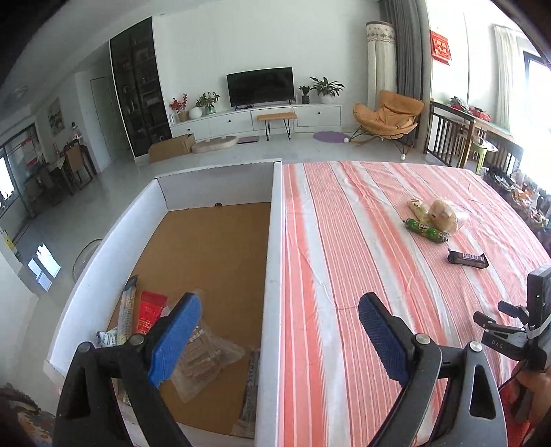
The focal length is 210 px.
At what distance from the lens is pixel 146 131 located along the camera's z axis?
2.464m

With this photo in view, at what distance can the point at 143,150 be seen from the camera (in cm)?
262.9

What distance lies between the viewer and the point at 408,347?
61 mm

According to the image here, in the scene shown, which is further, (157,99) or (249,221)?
(157,99)

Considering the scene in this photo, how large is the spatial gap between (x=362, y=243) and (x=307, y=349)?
21.4 centimetres

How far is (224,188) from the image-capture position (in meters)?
0.464

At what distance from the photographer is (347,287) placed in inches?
11.76

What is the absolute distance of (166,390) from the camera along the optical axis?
0.190 metres

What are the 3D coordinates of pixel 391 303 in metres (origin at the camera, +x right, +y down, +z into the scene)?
(0.165, 0.099, 0.268)

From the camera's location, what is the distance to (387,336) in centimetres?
7.4

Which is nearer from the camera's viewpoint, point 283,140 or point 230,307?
point 230,307

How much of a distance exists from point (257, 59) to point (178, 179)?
2.721m

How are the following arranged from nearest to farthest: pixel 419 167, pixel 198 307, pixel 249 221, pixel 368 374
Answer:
pixel 198 307
pixel 368 374
pixel 249 221
pixel 419 167

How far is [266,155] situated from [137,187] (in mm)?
1543

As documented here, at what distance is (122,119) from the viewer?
225.8cm

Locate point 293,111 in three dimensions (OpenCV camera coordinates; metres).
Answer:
(0.198, -1.618, 2.404)

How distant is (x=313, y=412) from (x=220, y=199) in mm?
452

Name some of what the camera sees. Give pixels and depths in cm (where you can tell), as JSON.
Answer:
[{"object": "white box", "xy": [274, 241], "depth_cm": 24.0}, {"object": "red packet", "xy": [149, 309], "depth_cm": 24.9}, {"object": "long clear stick pack", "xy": [126, 313]}, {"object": "clear biscuit bag", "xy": [207, 354]}]
